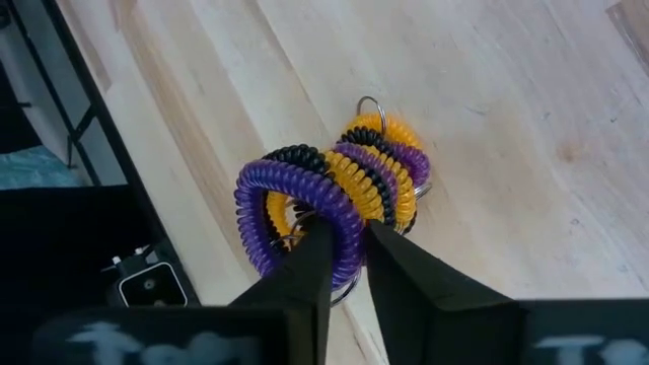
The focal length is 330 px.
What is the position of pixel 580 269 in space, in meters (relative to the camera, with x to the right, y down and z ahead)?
(0.115, 0.040, 0.146)

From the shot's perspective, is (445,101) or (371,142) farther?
(445,101)

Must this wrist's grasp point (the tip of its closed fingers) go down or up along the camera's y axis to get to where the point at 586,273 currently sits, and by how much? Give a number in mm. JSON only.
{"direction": "down", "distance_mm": 23}

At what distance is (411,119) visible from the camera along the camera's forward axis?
17.1 cm

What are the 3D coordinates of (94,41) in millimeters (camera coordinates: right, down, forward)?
(-205, -125, 293)

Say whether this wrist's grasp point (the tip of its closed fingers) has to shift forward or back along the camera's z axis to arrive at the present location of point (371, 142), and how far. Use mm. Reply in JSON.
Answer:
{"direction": "forward", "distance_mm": 31}

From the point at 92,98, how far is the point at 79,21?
6.9 centimetres

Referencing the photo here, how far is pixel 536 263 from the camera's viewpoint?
0.506 feet

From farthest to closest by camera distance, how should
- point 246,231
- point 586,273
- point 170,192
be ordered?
point 170,192 → point 586,273 → point 246,231

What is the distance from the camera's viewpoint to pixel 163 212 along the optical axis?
288mm

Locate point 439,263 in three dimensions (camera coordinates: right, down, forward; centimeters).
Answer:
(2.6, 1.8, 7.4)

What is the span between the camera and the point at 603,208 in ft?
0.454

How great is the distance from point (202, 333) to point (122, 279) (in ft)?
0.870

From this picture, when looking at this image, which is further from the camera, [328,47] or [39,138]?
[39,138]

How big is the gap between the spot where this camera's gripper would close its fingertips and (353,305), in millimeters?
117

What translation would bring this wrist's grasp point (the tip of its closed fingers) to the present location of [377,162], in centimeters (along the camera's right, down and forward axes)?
(0.8, -2.5, 0.7)

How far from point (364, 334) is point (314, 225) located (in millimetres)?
139

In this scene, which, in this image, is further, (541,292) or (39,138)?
(39,138)

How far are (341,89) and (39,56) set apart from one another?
258.7 cm

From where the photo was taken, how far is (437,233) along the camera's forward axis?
0.573ft

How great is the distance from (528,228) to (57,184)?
2328 mm

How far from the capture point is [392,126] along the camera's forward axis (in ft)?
0.545

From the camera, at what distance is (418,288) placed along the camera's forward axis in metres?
0.064

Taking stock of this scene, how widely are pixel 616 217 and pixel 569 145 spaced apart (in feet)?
0.116

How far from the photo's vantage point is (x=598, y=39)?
130mm

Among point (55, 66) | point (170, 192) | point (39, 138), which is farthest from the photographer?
point (39, 138)

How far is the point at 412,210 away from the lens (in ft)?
0.430
